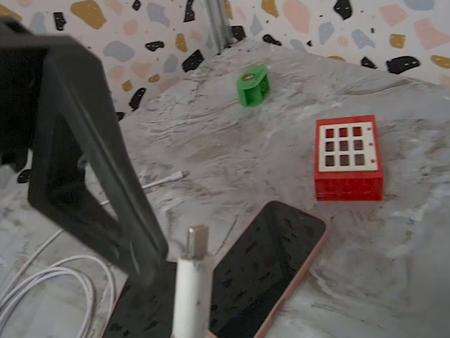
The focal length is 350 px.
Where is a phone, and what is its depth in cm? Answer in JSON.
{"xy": [262, 268], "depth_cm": 33.4}
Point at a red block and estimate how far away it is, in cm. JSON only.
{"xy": [346, 163], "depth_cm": 36.5}
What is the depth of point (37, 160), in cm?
14.2
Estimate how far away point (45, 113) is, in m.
0.132
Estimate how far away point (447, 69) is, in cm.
45.7
